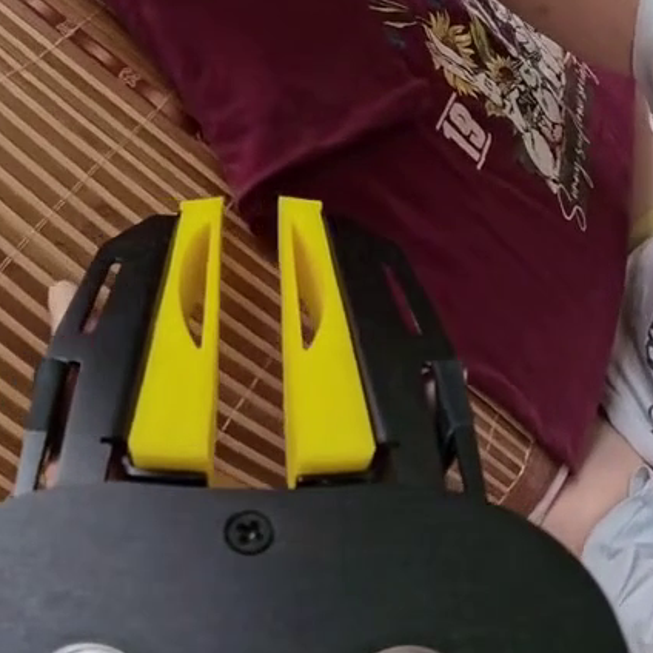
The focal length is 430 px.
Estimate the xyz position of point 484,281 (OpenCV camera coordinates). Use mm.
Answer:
(141, -35, 380)

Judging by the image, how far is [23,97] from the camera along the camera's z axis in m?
0.192

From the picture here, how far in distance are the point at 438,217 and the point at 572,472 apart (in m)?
0.364

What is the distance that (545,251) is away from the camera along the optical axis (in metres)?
0.431

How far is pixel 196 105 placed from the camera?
24.6 cm

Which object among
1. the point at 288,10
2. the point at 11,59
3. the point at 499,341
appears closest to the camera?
the point at 11,59

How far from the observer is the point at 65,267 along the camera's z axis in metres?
0.210

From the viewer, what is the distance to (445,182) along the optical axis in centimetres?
35.6

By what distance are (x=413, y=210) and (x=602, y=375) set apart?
359mm

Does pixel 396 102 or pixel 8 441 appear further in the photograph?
pixel 396 102

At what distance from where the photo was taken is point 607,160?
1.766 ft

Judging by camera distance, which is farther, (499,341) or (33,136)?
(499,341)

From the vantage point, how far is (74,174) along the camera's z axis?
0.212 metres

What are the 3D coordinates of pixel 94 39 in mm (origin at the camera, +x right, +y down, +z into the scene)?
(-152, -184, 214)

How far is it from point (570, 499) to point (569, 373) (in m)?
0.175

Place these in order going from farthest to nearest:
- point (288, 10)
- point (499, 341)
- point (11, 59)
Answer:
1. point (499, 341)
2. point (288, 10)
3. point (11, 59)

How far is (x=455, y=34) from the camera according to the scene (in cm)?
37.4

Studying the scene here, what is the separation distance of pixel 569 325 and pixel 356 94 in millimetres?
341

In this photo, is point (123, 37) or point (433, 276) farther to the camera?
point (433, 276)

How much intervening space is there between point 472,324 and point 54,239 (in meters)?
0.324

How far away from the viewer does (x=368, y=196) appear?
1.042ft

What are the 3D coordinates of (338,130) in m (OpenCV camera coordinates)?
(0.012, -0.141, 0.295)

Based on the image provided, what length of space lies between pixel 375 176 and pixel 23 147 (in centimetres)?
24.9
